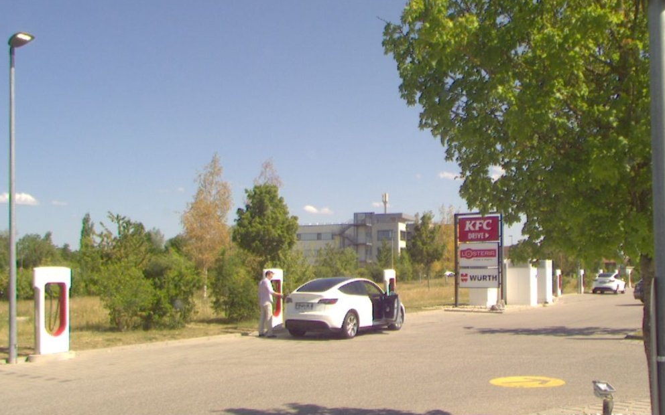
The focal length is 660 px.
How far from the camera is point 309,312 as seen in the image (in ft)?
57.1

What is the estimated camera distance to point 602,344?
1382 cm

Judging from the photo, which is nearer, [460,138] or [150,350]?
[460,138]

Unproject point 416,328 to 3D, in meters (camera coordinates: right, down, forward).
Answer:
(2.74, 3.76, 20.91)

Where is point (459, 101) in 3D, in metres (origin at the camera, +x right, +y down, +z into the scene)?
(0.69, -0.55, 3.58)

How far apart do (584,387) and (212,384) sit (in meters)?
5.38

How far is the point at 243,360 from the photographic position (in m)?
13.1

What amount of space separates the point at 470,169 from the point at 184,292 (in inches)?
627

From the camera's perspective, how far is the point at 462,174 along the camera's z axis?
185 inches

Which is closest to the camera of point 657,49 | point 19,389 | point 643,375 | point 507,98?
point 657,49

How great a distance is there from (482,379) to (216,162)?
122 feet

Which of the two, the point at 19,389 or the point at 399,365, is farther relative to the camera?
the point at 399,365

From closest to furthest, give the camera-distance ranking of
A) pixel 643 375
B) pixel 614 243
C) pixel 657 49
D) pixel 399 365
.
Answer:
pixel 657 49 < pixel 614 243 < pixel 643 375 < pixel 399 365

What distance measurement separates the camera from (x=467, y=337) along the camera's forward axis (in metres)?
16.7

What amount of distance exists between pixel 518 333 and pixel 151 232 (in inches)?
1299

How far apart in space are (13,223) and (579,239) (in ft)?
40.6

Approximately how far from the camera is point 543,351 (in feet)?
42.0

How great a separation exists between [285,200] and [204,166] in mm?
15112

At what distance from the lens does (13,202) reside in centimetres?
1333

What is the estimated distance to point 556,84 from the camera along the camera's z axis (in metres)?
3.35

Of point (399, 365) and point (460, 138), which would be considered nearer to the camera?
point (460, 138)

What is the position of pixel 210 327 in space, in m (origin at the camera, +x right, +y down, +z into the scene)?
(-3.68, 3.53, 20.14)

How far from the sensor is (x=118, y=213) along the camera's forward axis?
4376 centimetres
